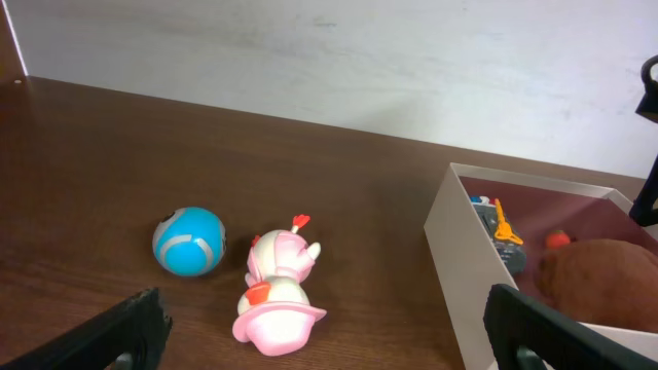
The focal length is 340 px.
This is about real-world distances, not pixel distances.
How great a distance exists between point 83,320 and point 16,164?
10.21 inches

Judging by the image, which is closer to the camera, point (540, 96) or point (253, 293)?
point (253, 293)

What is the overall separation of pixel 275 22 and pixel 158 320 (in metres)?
0.542

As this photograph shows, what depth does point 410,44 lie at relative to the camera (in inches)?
21.56

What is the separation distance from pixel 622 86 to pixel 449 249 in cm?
50.8

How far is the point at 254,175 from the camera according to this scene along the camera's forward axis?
450mm

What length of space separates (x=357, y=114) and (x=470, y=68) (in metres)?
0.207

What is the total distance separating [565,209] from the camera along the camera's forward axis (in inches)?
15.53

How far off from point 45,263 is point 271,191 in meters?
0.229

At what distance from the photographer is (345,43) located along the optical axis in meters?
0.552

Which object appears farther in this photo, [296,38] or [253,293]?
[296,38]

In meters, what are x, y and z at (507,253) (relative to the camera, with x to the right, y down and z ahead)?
(0.154, 0.059, 0.290)

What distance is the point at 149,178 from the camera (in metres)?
0.407

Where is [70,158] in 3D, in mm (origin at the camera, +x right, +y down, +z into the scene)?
(-326, -34, 415)

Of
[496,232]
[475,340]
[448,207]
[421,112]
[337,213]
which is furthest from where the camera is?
[421,112]

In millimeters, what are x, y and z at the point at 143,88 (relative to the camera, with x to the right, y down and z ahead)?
(-341, -177, 605)

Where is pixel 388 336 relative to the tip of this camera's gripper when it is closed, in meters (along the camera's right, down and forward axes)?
(0.050, 0.093, 0.184)

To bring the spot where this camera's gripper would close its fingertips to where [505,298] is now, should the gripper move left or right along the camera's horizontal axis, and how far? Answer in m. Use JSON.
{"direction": "right", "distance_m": 0.047}

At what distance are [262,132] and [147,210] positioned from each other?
246 millimetres

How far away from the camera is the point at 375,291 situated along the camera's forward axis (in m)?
0.318

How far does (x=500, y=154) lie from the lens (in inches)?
25.21

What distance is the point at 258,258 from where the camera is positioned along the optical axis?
0.904ft

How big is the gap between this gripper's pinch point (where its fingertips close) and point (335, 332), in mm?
200

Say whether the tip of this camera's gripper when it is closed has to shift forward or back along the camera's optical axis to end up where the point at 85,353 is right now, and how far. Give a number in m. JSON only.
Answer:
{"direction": "back", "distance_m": 0.031}

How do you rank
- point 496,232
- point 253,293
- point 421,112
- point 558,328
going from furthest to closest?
point 421,112 > point 496,232 > point 253,293 > point 558,328

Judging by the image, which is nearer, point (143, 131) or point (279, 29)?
point (143, 131)

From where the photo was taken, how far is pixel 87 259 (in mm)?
295
